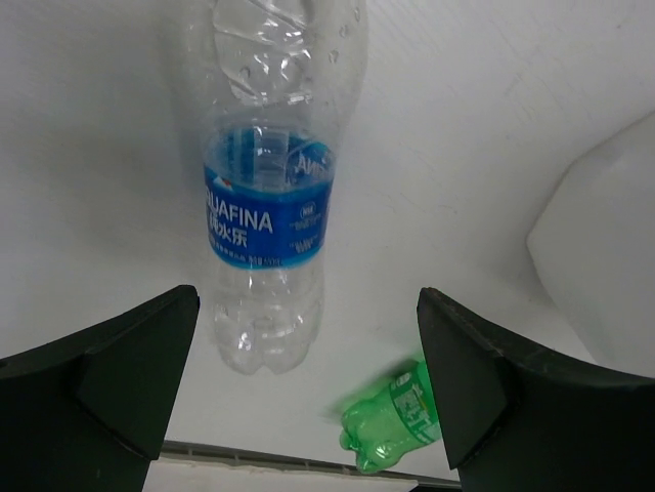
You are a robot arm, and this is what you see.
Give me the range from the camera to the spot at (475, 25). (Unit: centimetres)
19.1 cm
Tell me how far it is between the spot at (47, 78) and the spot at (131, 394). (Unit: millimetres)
142 mm
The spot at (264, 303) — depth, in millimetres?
197 mm
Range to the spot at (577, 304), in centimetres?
25.3 cm
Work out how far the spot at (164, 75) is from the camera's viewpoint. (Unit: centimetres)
17.5 cm
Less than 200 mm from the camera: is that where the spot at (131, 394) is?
yep
